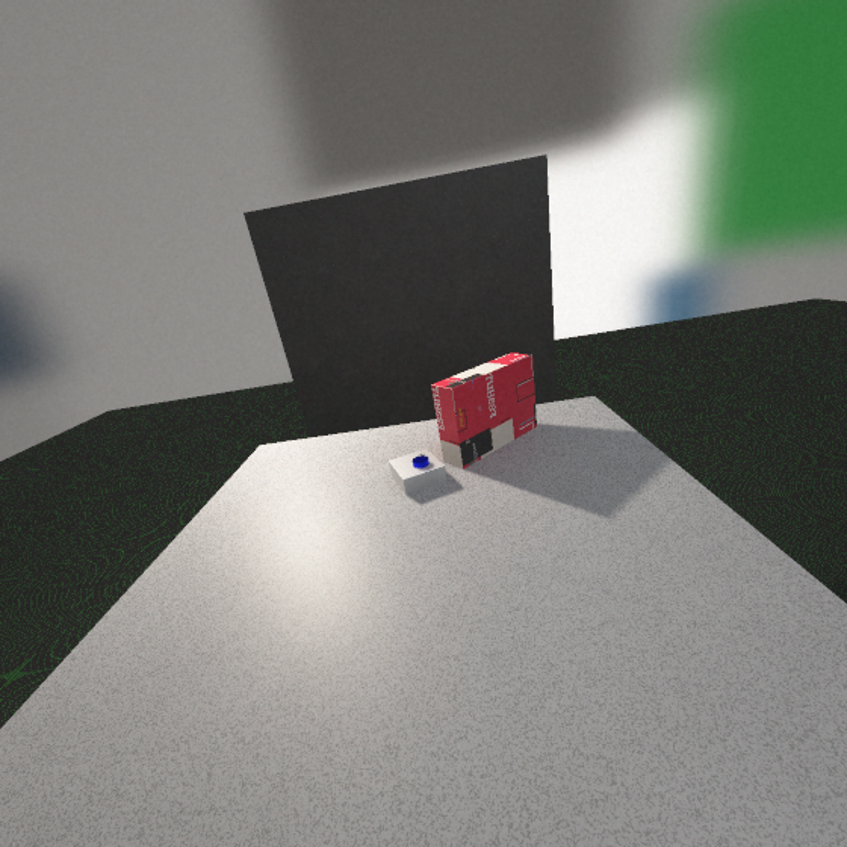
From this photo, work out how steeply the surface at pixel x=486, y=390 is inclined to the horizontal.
90°.
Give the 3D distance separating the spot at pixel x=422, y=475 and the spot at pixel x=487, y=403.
0.14 m.
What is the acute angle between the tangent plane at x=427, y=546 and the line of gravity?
90°.
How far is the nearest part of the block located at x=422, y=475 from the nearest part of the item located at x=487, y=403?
0.02 m.
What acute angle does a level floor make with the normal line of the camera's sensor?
22°.
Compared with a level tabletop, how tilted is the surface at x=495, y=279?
90°.
